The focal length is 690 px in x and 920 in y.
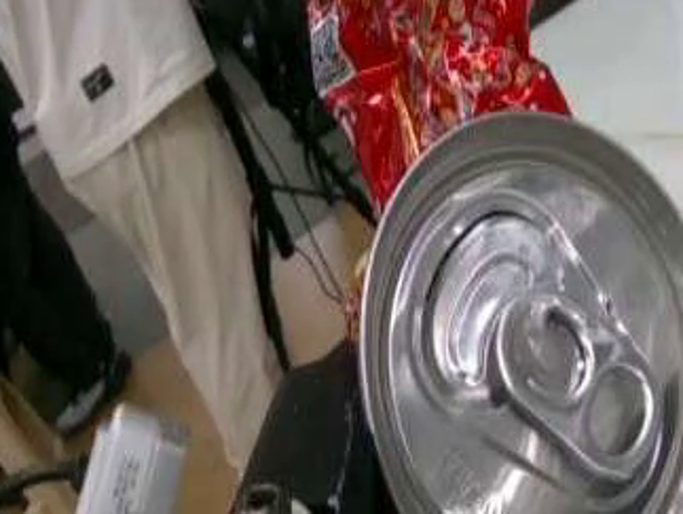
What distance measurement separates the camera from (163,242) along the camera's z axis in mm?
1204

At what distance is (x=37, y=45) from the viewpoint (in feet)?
3.662

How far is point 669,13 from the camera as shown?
652 millimetres

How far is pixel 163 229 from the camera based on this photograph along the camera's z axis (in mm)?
1196

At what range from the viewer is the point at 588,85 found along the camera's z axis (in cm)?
62.5

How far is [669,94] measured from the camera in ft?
1.755
